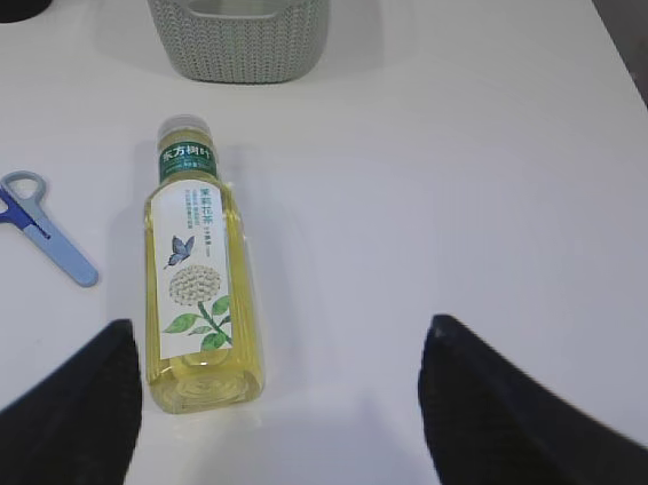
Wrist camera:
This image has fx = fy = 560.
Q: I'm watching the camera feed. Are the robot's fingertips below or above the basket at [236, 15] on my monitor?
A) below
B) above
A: A)
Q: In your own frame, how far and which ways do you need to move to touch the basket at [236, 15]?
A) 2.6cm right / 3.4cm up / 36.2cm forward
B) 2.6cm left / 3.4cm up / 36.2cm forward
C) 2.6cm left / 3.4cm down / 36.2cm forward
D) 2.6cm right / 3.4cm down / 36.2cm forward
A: B)
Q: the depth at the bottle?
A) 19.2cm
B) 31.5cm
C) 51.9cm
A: B)
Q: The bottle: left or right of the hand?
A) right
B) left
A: B)
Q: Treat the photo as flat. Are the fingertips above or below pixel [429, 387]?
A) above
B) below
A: A)
